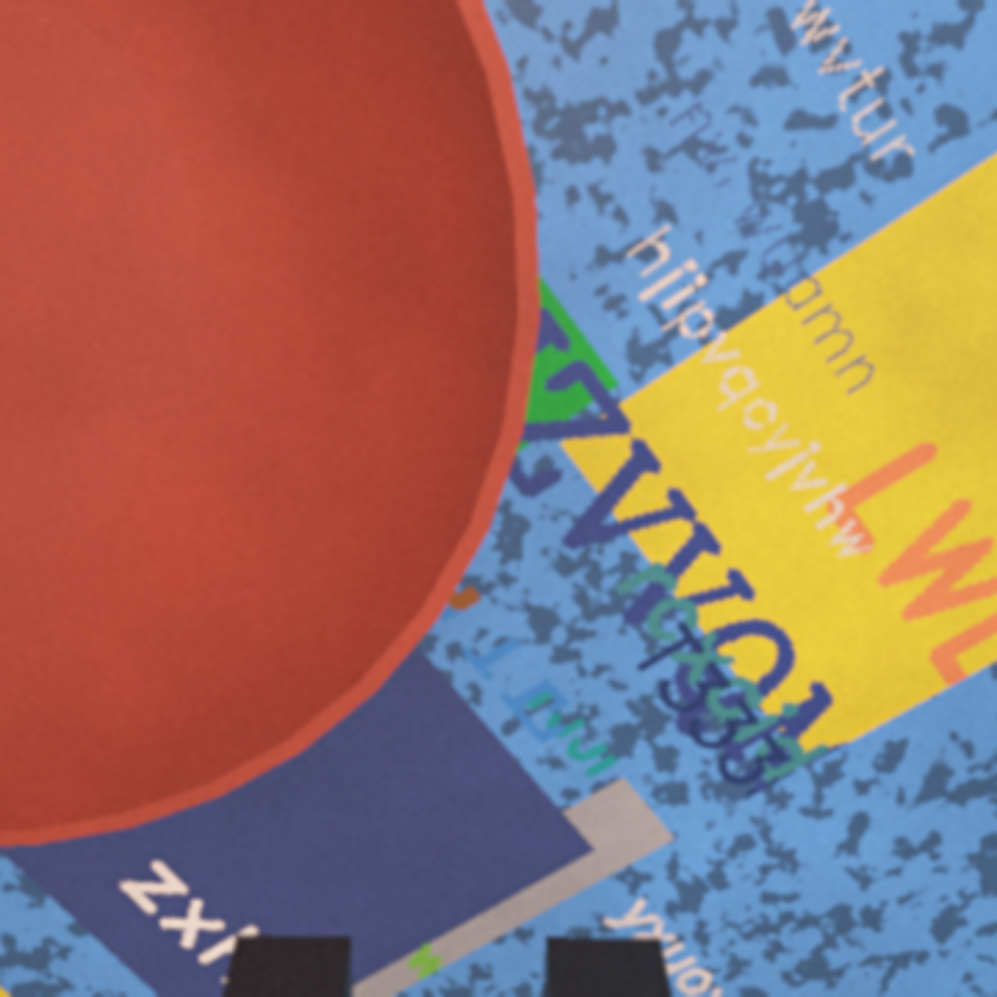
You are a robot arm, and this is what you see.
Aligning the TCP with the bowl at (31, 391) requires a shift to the left.
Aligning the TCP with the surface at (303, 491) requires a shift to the left.
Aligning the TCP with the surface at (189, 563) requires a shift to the left.
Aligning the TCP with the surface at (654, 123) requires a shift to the right.
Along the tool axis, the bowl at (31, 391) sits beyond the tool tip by 5.1 inches.
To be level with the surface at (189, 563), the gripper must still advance 4.7 inches.
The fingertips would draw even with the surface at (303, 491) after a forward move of 4.5 inches.
